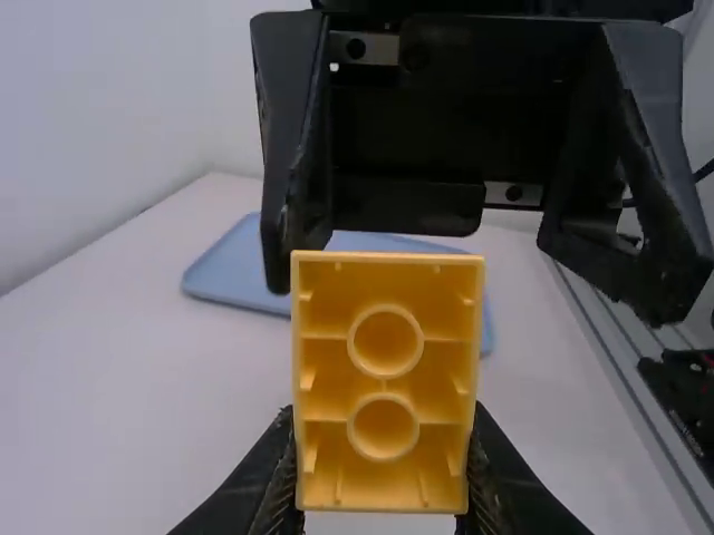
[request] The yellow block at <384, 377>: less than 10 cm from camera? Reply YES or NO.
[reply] YES.
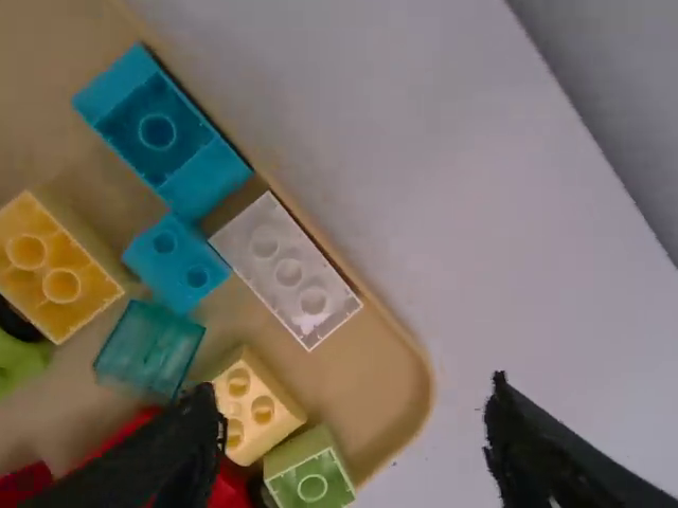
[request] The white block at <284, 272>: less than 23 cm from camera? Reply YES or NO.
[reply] YES.
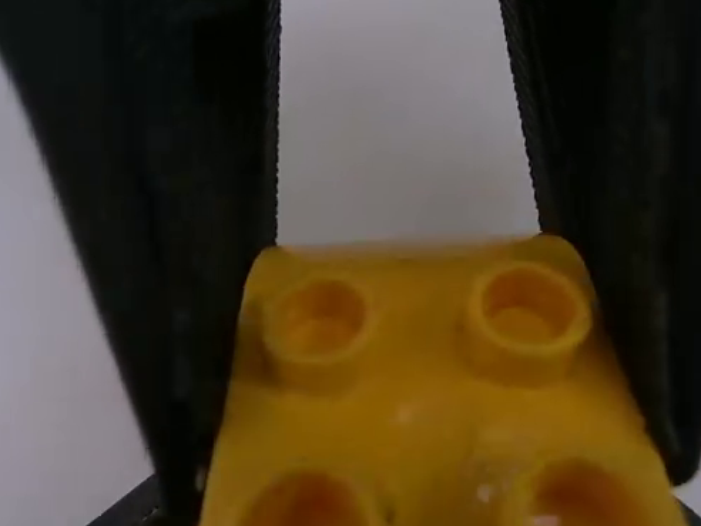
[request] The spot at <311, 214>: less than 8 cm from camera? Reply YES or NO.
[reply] NO.
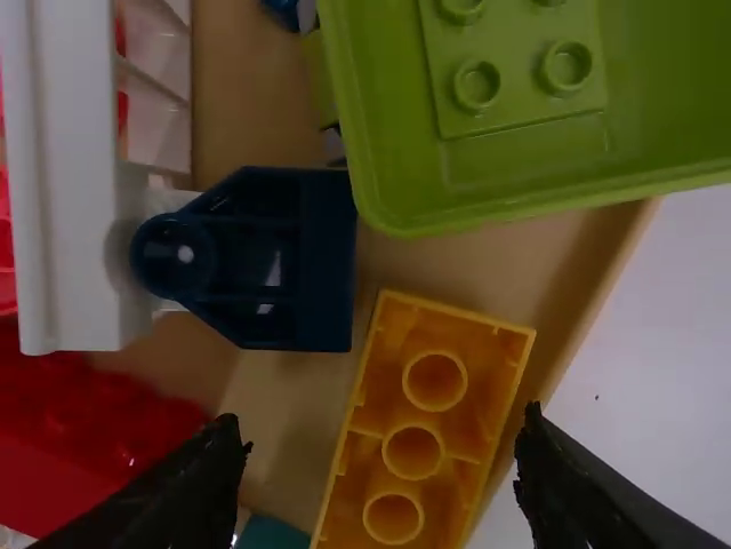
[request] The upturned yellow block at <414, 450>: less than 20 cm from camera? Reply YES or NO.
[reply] YES.
